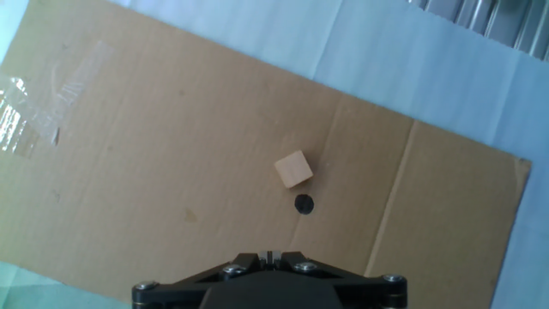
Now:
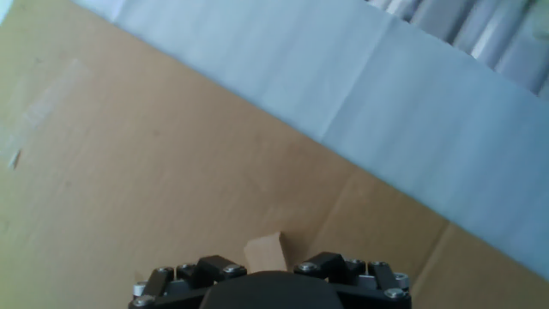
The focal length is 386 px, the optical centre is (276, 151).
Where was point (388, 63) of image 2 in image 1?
[350, 13]
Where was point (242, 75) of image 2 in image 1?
[242, 37]
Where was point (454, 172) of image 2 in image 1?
[410, 85]
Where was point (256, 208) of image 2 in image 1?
[274, 137]
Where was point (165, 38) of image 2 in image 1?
[173, 15]
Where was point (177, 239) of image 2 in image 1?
[216, 173]
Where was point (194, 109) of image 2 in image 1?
[209, 68]
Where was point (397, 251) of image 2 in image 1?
[383, 148]
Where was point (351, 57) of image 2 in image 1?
[322, 12]
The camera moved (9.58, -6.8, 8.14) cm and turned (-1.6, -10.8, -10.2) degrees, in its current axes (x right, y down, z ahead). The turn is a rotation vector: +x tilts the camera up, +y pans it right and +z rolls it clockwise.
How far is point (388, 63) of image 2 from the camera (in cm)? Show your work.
In image 1: (350, 13)
Lens distortion: small
With the camera's turn undone = (350, 13) rotated by (1.6, 10.8, 10.2) degrees = (457, 15)
Parallax in x = 457 - 388 = 69 px
Pixels from centre = 457 - 276 = 181 px
Depth = (focal length × move right - pixels from centre × move ahead) / parallax = (386 × 9.58 - 181 × 8.14) / 69 = (3697.88 - 1473.34) / 69 = 2224.54 / 69 = 32.2 cm
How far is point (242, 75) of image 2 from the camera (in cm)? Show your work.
In image 1: (242, 37)
Lens distortion: small
With the camera's turn undone = (242, 37) rotated by (1.6, 10.8, 10.2) degrees = (337, 27)
Parallax in x = 337 - 242 = 95 px
Pixels from centre = 337 - 276 = 61 px
Depth = (focal length × move right - pixels from centre × move ahead) / parallax = (386 × 9.58 - 61 × 8.14) / 95 = (3697.88 - 496.54) / 95 = 3201.34 / 95 = 33.7 cm
